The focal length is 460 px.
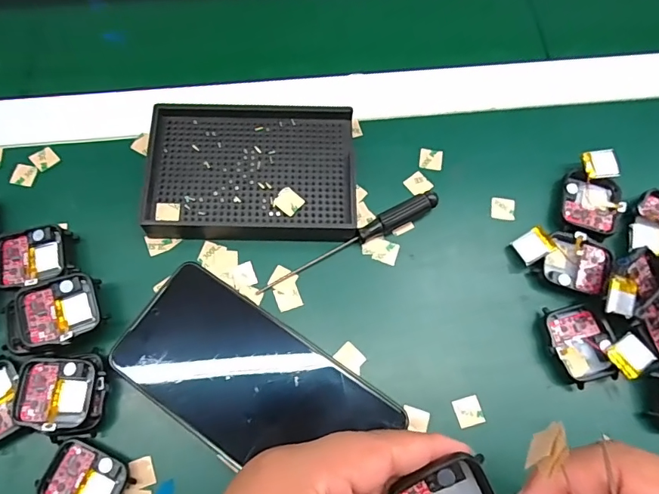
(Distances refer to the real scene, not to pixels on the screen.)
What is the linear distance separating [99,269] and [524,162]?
0.990ft

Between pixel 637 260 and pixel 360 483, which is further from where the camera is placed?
pixel 637 260

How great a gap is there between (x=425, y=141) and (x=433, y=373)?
0.529 ft

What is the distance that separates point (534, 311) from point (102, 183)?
0.299 metres

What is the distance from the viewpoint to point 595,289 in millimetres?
299

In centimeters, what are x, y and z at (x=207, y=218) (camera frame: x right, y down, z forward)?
(-7.9, -1.8, 29.1)

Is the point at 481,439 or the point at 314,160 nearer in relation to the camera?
the point at 481,439

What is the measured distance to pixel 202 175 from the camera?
0.301 metres

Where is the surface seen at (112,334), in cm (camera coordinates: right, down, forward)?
(-13.3, 5.4, 27.2)

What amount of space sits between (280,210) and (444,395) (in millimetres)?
151

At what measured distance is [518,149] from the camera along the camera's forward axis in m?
0.343

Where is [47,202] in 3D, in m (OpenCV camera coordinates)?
(-0.192, -0.031, 0.298)

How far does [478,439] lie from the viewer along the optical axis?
27.3 cm

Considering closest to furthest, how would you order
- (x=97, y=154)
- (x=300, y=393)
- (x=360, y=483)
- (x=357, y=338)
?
(x=360, y=483), (x=300, y=393), (x=357, y=338), (x=97, y=154)

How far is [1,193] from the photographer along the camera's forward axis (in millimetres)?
295

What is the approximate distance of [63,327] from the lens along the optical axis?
9.83 inches

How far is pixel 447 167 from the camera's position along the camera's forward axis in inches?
13.07

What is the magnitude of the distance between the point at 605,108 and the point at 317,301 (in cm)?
26.3

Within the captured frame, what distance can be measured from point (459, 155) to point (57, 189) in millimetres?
283

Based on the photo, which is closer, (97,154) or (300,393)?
(300,393)

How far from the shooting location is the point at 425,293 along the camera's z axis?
301 mm

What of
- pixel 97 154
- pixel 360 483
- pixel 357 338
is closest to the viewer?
pixel 360 483

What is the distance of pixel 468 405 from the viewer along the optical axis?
279 mm
